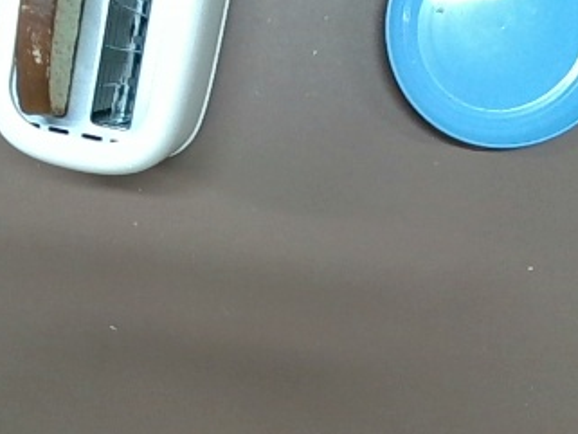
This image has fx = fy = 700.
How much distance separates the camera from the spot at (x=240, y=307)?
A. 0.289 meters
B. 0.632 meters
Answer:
B
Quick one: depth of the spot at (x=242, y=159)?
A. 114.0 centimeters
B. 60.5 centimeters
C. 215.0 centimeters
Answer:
B
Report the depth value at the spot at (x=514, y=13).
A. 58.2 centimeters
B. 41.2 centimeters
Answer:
A
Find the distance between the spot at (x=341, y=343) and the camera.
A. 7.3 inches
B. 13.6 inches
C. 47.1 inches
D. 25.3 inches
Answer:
D
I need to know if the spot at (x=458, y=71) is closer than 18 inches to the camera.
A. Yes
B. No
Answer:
B
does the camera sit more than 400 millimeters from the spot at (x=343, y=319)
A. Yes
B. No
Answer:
A
